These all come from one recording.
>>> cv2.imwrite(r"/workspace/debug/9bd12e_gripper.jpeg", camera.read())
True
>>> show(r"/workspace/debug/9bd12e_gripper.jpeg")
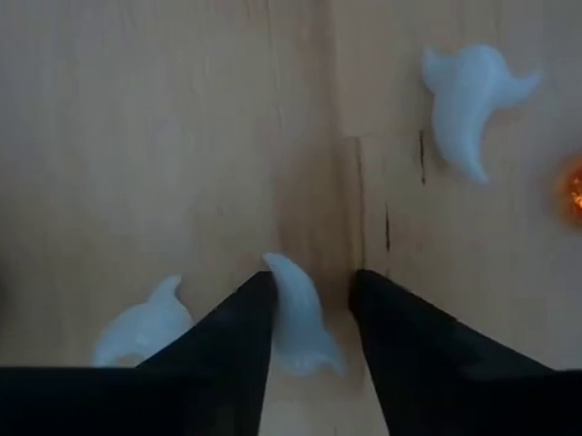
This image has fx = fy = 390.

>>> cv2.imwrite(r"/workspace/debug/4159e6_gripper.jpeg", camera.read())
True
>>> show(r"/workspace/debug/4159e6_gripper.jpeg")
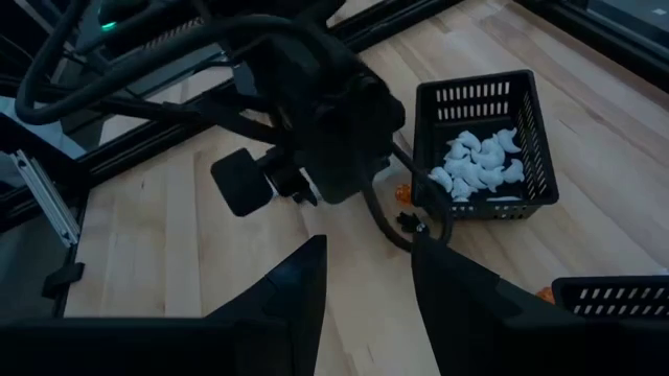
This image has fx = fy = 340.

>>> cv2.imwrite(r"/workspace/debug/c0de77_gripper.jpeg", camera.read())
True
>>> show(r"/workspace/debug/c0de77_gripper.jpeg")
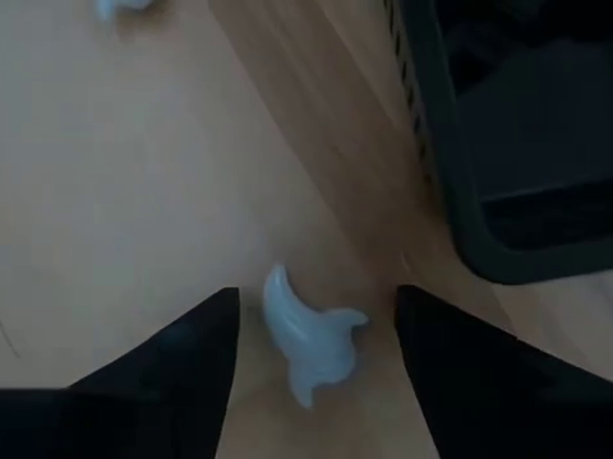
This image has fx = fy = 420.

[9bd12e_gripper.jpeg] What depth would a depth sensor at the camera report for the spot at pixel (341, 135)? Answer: It's 9.0 centimeters away.
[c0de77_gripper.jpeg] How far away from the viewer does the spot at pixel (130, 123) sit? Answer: About 11.6 centimeters from the camera.
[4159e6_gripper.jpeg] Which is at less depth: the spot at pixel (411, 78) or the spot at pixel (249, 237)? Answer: That would be the spot at pixel (249, 237).
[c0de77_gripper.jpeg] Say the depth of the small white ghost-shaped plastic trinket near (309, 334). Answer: 10.9 centimeters or so.
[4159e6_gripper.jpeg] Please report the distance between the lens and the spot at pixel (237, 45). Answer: 19.6 centimeters.
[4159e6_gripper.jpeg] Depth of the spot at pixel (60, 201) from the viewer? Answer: Looks like 49.7 centimeters.
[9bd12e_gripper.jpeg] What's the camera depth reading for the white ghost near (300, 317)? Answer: Around 9.3 centimeters.
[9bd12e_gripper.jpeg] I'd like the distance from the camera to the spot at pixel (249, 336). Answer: Approximately 7.1 centimeters.
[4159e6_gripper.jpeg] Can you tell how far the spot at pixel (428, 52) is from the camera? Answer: 48.3 centimeters or so.
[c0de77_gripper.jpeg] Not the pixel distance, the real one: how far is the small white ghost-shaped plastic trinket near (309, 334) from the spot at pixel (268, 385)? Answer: 1.7 centimeters or so.
